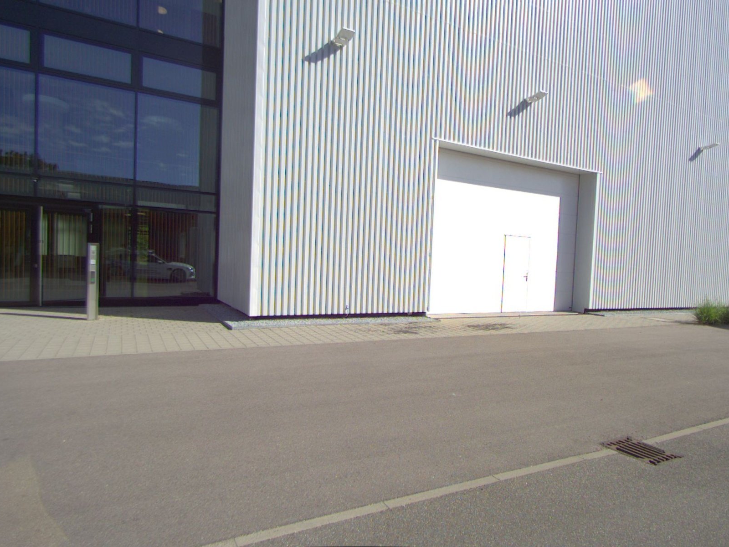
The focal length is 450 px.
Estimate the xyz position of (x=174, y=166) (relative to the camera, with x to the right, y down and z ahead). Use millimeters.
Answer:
(-5155, -2783, 12186)

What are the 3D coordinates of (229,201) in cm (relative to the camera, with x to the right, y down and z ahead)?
(-334, -171, 1109)

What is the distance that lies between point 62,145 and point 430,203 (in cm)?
905

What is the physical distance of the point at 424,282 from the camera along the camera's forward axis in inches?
453

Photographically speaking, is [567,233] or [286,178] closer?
[286,178]

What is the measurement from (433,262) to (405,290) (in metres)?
1.60

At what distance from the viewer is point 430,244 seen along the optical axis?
485 inches

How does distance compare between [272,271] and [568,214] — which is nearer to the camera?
[272,271]

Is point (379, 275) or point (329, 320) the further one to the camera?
point (379, 275)

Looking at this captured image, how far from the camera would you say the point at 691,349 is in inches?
351

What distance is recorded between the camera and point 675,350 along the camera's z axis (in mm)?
8652

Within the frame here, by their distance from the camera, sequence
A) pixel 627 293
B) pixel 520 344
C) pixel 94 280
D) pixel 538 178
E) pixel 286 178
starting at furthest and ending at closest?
1. pixel 627 293
2. pixel 538 178
3. pixel 94 280
4. pixel 286 178
5. pixel 520 344

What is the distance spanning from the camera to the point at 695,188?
1743 centimetres

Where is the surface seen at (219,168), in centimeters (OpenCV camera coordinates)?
(-395, -275, 1227)

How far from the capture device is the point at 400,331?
895cm

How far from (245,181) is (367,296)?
3739mm

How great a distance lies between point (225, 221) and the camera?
11535mm

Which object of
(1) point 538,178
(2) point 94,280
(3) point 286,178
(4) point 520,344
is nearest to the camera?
(4) point 520,344

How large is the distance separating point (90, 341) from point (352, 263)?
5.47 metres

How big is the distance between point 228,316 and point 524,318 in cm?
739

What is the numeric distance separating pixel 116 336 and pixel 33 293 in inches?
204

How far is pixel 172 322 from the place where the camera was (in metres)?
8.81

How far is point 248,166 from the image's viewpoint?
9.34 meters
